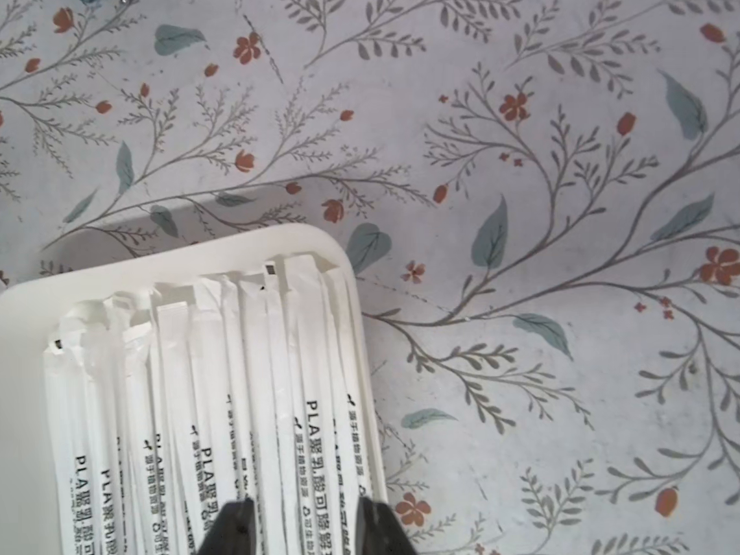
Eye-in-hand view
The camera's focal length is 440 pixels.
Please determine whether pixel (35,110) is closer to the camera than pixel (538,434). Return JSON.
Answer:
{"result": false}
Is the camera closer to pixel (646,475) than to pixel (37,221)? Return JSON.
Answer:
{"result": true}
Between pixel (127,239) and pixel (37,221), what's the distance in centimeters? Round it. Return JSON.
Answer:
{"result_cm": 6}
Is pixel (127,239) less than 11 cm away from where the picture was taken? Return JSON.
Answer:
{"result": false}
How much is the distance from pixel (646,475) to pixel (80,264) in centimeters? Round it. Return JSON.
Answer:
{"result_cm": 30}
